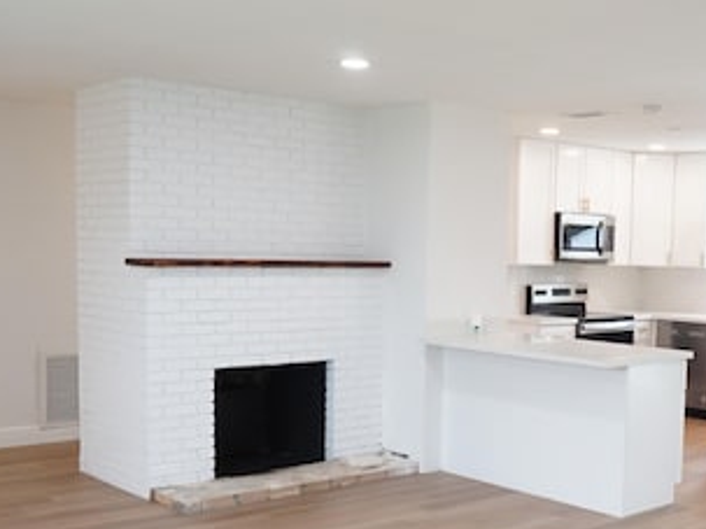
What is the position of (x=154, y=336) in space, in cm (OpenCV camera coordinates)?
(-114, 43, 582)

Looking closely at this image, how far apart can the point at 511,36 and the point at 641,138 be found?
4.13 m

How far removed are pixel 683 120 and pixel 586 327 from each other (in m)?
2.41

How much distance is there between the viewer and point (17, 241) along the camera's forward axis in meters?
7.43

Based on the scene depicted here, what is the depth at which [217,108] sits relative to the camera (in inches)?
246

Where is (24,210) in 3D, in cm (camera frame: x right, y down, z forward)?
(-235, -37, 746)

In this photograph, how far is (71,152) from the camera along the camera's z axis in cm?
767

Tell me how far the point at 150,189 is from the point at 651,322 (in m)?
5.03

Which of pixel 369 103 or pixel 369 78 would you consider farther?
pixel 369 103

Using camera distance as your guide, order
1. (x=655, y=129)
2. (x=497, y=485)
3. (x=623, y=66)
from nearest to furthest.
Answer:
(x=623, y=66), (x=497, y=485), (x=655, y=129)

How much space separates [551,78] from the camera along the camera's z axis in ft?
17.1

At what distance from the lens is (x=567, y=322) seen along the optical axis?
7303mm

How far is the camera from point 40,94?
6.94m

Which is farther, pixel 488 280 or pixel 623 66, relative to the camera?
pixel 488 280

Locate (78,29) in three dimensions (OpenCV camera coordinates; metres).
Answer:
(-1.20, -1.04, 4.61)

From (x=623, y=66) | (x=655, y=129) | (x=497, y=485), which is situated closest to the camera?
(x=623, y=66)

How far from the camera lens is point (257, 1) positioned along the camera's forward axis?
390 centimetres

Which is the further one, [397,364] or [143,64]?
[397,364]

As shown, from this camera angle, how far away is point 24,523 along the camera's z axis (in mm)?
5337

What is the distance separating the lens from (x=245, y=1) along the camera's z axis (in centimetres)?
391

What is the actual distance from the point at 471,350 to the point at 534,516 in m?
1.18

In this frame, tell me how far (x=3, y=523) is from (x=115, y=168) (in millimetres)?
2141

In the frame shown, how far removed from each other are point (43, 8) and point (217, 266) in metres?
2.09
